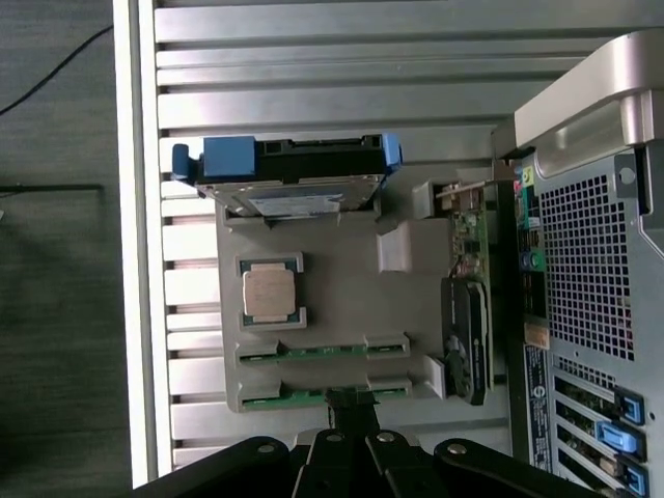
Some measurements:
Input: Tell me how far into the scene the ram at pixel 285,394 sits, measured from the camera.
Output: 34.5 cm
Input: Is the camera closer to the grey tray at pixel 342,280 than to the surface at 654,161? (Y/N)
Output: N
Input: i need the depth for the surface at 523,300
Output: 35.0 cm
Input: When you look at this photo, can you tell me which of the two, the surface at 429,247 or the surface at 283,222, is positioned farther away from the camera that took it?
Output: the surface at 283,222
Input: Checking: how far is the surface at 236,433 from my camera right now?
Output: 36.1 cm
Input: What is the direct line distance between the grey tray at pixel 342,280 and the ram at pixel 285,394?
Output: 10.9 cm
Input: The surface at 575,35 is how far from the camera?
Output: 38.2 cm
Input: In this photo, does the surface at 67,24 lie less than 58 cm from the point the shot was taken from? (Y/N)
Output: N
